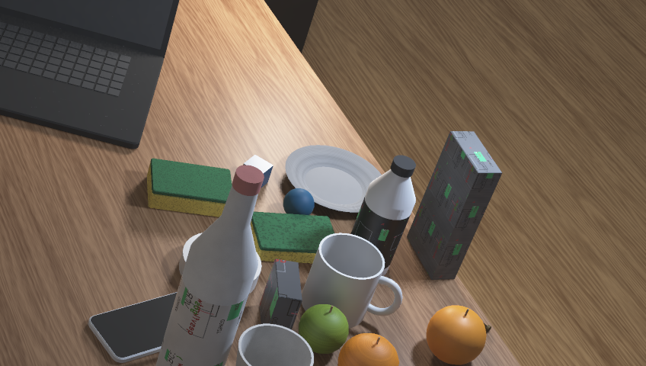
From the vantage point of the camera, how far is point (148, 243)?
1.729 m

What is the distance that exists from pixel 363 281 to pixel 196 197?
26.9 cm

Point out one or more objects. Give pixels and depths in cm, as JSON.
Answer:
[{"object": "bottle", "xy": [387, 208], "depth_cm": 172.9}, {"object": "plate", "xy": [331, 176], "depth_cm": 195.1}]

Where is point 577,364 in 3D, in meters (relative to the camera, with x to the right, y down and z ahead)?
(0.554, 0.394, 2.941)

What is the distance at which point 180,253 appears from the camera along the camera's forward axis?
5.679 ft

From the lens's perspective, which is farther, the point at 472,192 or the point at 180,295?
the point at 472,192

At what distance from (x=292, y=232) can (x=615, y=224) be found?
1807 millimetres

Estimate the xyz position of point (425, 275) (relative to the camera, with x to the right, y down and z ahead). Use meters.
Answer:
(0.139, 0.126, 1.837)

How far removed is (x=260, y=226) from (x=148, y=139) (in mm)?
237

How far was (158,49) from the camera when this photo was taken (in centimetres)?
205.9

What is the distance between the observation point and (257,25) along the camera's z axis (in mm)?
2240

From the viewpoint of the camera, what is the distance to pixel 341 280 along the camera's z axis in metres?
1.656

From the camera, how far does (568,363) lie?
2.934m

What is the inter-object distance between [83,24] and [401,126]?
1564 mm

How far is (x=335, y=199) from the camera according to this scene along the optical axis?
6.266ft

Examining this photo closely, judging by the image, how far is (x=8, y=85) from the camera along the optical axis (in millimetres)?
1893

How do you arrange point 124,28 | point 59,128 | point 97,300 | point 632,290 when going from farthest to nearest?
point 632,290, point 124,28, point 59,128, point 97,300

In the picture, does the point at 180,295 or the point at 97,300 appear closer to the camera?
the point at 180,295
